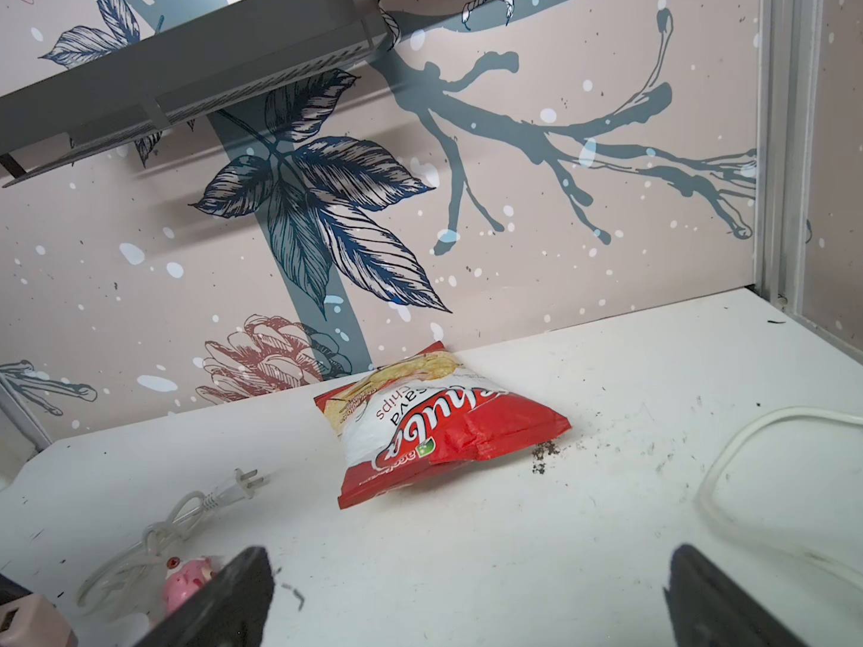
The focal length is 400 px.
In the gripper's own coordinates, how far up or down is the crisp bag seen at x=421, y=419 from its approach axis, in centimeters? Down: 13.1 centimeters
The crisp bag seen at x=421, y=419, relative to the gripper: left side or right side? Left
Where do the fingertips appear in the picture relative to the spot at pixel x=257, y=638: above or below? Above
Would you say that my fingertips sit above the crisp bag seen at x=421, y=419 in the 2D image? No
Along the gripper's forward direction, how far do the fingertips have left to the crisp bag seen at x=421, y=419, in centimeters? 21.9 centimeters
